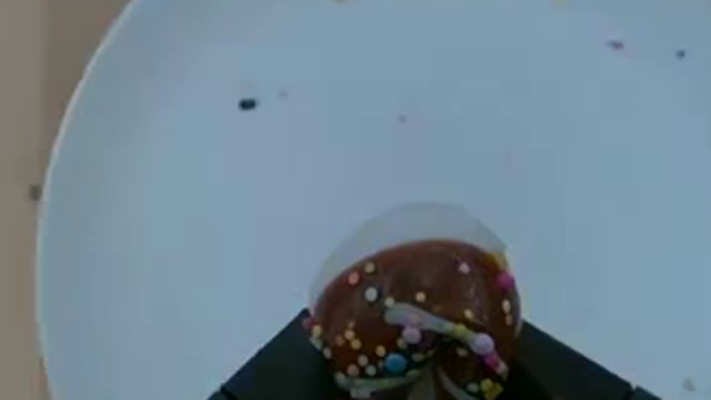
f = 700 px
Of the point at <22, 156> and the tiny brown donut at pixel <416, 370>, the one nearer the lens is the tiny brown donut at pixel <416, 370>.
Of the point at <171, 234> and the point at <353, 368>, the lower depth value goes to the point at <353, 368>.
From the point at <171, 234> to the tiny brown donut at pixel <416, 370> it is 9.8 centimetres.
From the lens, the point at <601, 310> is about 17.2 centimetres away.
